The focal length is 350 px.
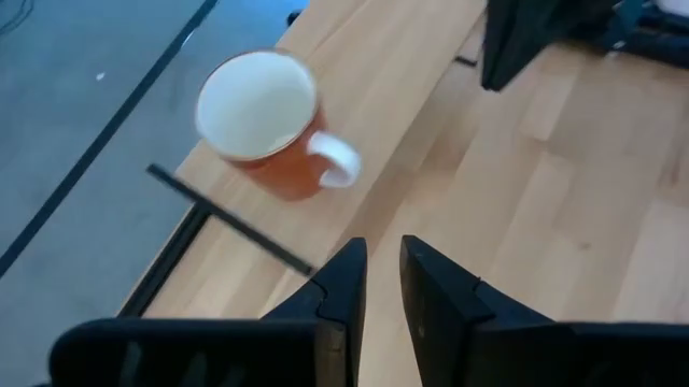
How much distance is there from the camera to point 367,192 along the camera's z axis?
34.1 centimetres

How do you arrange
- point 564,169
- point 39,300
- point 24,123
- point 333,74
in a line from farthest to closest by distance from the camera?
1. point 24,123
2. point 39,300
3. point 564,169
4. point 333,74

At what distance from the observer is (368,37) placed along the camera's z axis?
1.328ft

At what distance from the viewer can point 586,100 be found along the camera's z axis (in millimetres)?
497

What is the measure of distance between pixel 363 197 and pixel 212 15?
6.247ft

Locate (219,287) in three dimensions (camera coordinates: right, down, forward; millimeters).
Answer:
(-175, 123, 475)

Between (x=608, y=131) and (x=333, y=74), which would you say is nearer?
(x=333, y=74)

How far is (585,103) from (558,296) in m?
0.281

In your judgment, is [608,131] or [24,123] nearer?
[608,131]

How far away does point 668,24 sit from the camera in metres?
0.491

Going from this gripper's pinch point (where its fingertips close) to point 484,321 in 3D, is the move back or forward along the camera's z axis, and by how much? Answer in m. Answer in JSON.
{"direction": "back", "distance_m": 0.051}

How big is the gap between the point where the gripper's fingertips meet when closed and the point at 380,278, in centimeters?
35.2

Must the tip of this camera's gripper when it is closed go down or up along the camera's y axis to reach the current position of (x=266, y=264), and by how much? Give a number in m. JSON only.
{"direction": "down", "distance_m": 0.073}

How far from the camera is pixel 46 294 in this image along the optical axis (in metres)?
1.425

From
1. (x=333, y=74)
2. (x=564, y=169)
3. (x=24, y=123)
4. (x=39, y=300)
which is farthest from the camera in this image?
(x=24, y=123)

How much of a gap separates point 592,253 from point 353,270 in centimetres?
45.8

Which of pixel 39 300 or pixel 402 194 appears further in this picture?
pixel 39 300

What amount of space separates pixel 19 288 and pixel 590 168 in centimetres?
201.5

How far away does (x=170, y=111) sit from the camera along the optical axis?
164.3 centimetres

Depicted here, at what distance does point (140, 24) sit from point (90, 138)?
69.9cm

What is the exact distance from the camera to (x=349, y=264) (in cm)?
8.5

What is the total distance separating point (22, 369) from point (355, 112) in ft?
5.741

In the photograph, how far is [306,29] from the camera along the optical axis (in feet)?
1.379

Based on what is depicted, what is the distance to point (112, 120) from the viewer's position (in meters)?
1.662

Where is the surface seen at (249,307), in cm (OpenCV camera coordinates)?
(-13.0, 14.6, 45.9)

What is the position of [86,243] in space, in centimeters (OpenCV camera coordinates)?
(-111.6, 19.7, 147.5)

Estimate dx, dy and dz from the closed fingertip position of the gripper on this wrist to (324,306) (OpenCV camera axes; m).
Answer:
(-0.014, 0.001, -0.045)
